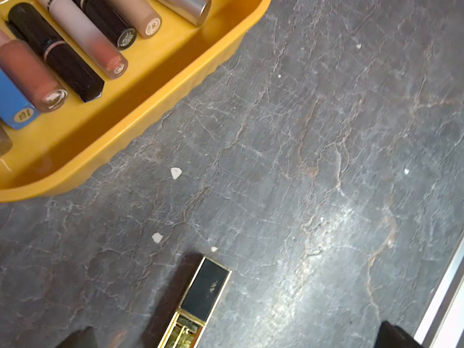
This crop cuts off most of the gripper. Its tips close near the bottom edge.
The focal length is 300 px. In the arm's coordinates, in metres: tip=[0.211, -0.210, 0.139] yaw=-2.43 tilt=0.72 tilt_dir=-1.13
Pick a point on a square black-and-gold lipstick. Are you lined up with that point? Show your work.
Square black-and-gold lipstick: at (190, 319)
Spot straight below the gripper: (200, 292)
Offset right in the image ≈ -0.007 m
Offset up in the image ≈ -0.015 m
Image right, in the arm's axes = (cos(yaw), sin(yaw)) = (cos(-2.43), sin(-2.43)) = (-0.757, -0.653)
Image up, in the arm's axes = (-sin(yaw), cos(yaw)) = (0.653, -0.757)
Move = offset right × image right + offset up × image up = -0.007 × (-0.757, -0.653) + (-0.015) × (0.653, -0.757) = (-0.004, 0.016) m
New position = tip + move = (0.211, -0.210) + (-0.004, 0.016) = (0.207, -0.194) m
Length of the move = √((-0.004)² + 0.016²) = 0.016 m
Lined up (within 0.02 m)? 0.016 < 0.02, so yes
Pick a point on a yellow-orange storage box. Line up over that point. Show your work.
Yellow-orange storage box: at (137, 120)
Spot straight below the gripper: (200, 292)
Offset right in the image ≈ -0.042 m
Offset up in the image ≈ 0.095 m
Image right, in the arm's axes = (cos(yaw), sin(yaw)) = (cos(-2.43), sin(-2.43)) = (-0.757, -0.653)
Image up, in the arm's axes = (-sin(yaw), cos(yaw)) = (0.653, -0.757)
Move = offset right × image right + offset up × image up = -0.042 × (-0.757, -0.653) + 0.095 × (0.653, -0.757) = (0.094, -0.044) m
New position = tip + move = (0.211, -0.210) + (0.094, -0.044) = (0.305, -0.254) m
Length of the move = √(0.094² + (-0.044)²) = 0.104 m
Lined up already (within 0.02 m)? 0.104 ≥ 0.02, so no
